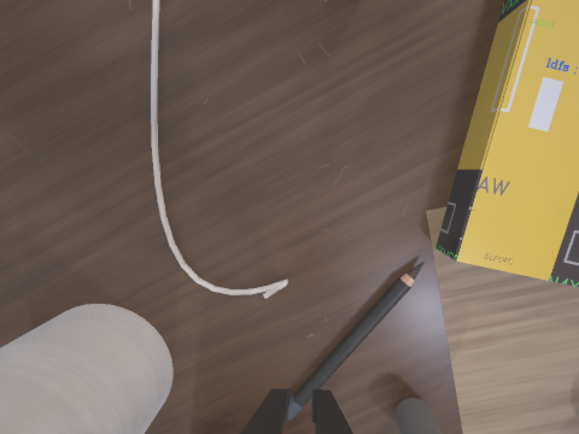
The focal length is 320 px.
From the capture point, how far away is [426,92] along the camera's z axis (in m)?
0.18

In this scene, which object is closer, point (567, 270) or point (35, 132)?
point (567, 270)

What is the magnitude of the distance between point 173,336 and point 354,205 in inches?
5.67

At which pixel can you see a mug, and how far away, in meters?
(57, 379), 0.149 meters

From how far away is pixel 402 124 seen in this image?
0.18 metres

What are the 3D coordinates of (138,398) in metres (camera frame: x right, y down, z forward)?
(-0.080, 0.097, 0.177)

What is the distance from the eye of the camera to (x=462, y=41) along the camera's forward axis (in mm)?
171

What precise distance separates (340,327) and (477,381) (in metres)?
0.10

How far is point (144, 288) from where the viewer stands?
0.21m

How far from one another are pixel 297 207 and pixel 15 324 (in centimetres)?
19.8

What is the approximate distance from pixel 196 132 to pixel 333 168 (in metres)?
0.08

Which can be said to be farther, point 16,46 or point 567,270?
point 16,46

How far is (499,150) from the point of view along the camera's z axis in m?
0.15

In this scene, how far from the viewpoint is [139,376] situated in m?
0.18

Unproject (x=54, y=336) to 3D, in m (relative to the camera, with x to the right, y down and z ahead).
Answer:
(-0.119, 0.061, 0.173)

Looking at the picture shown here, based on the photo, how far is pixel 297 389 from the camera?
8.31 inches

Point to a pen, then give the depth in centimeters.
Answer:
[352,340], 19.3 centimeters

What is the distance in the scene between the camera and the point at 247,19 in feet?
0.59
